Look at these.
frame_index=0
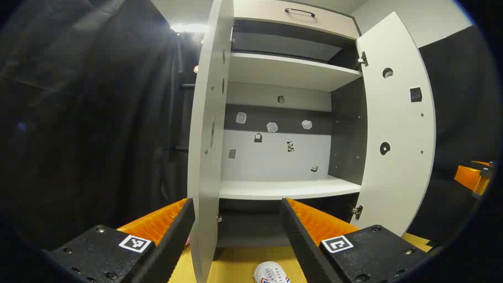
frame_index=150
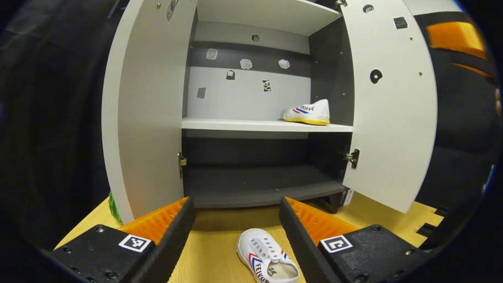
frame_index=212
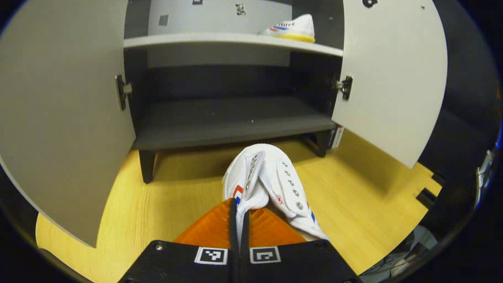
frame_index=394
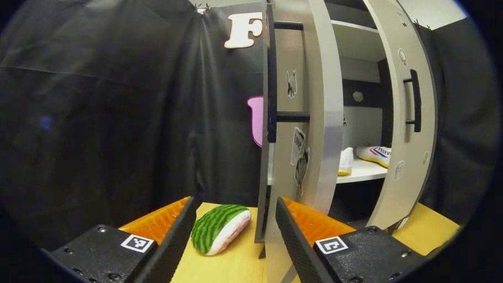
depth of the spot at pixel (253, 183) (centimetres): 102.1
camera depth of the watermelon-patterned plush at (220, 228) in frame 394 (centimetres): 44.7
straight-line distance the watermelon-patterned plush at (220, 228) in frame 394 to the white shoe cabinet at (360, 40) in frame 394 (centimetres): 80.2
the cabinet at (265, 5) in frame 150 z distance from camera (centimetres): 41.4
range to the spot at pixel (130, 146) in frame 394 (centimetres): 58.7
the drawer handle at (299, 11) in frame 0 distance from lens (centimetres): 46.6
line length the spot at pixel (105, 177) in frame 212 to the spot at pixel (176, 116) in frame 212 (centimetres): 25.5
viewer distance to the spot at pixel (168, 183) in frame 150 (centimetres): 25.0
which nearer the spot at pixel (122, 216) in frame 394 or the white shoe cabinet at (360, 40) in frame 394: white shoe cabinet at (360, 40) in frame 394
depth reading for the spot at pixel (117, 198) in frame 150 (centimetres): 10.6
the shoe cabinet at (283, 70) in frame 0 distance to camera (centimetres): 53.1
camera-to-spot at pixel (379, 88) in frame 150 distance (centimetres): 34.2
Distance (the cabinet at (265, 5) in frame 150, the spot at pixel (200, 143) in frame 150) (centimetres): 58.6
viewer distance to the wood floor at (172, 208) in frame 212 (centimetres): 28.8
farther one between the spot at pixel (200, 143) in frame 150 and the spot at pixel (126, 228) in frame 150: spot at pixel (200, 143) in frame 150
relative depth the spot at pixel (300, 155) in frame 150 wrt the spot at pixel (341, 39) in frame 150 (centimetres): 23.7
